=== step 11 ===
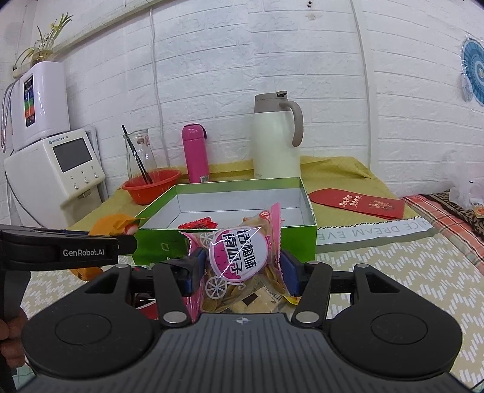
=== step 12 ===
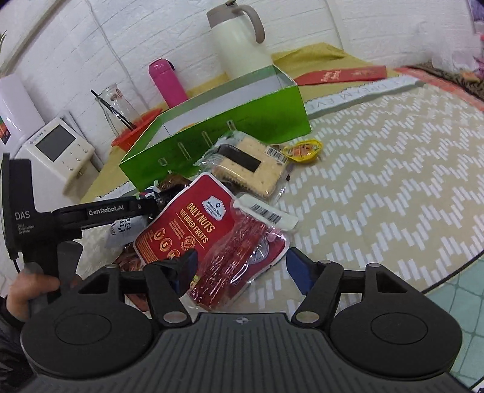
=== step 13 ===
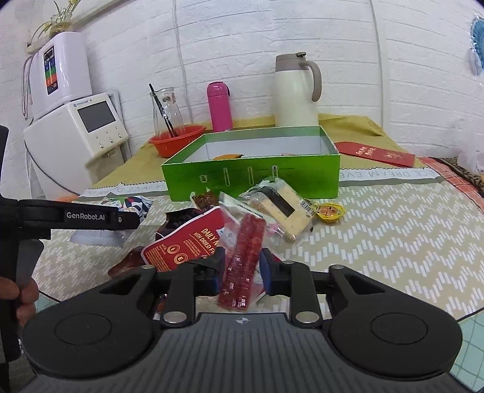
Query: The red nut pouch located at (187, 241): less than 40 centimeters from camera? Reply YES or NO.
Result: YES.
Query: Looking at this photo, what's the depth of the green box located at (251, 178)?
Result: Approx. 33.6 centimeters.
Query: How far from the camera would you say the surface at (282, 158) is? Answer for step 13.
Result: Approx. 31.1 centimeters.
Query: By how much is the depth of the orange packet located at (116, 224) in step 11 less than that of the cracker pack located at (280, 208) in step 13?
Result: 7.0 centimeters.
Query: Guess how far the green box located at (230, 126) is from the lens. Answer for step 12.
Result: Approx. 27.5 centimeters.
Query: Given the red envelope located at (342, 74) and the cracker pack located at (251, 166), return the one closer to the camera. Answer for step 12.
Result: The cracker pack.
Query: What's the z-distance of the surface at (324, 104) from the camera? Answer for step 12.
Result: Approx. 32.8 centimeters.
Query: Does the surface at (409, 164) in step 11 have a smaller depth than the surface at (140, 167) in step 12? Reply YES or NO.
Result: NO.
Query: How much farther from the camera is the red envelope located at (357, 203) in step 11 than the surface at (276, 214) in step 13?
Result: 20.4 centimeters.
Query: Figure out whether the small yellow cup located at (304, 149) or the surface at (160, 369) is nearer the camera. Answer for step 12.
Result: The surface at (160, 369).
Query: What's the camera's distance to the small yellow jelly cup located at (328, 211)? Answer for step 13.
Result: Approx. 27.0 centimeters.
